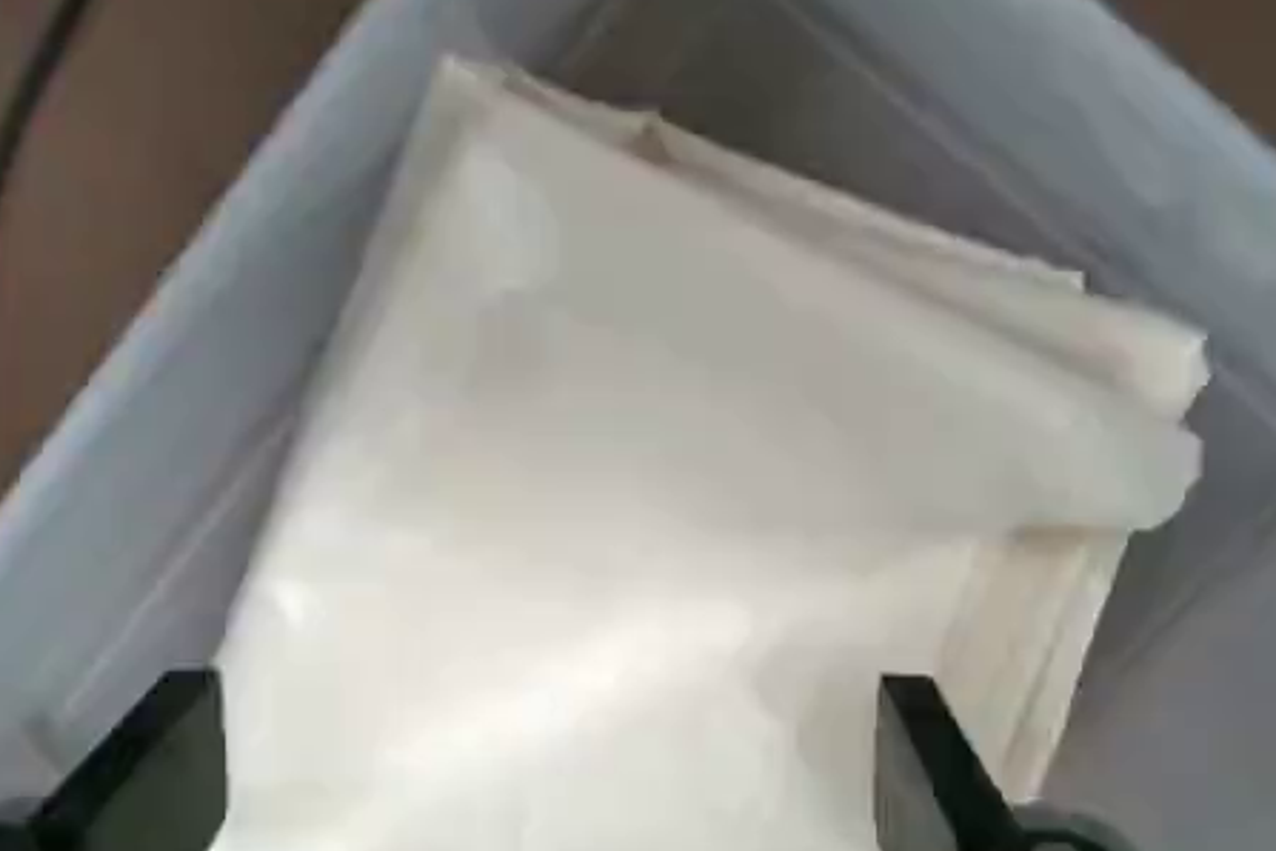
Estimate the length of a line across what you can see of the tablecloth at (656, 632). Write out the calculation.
True size ≈ 17.0 cm
Endpoints: (279, 491), (1041, 777)
Size in pixels = √((1041 − 279)² + (777 − 491)²) = 814 px
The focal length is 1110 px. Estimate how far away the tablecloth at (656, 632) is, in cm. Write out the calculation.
Depth = focal length × true size / size in pixels = 1110 × 17.0 / 814 = 23.2 cm
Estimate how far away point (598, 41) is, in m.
0.29
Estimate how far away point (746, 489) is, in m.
0.23
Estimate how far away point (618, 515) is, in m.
0.23
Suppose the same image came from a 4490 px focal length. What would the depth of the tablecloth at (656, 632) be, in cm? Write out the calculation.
Depth = focal length × true size / size in pixels = 4490 × 17.0 / 814 = 93.8 cm
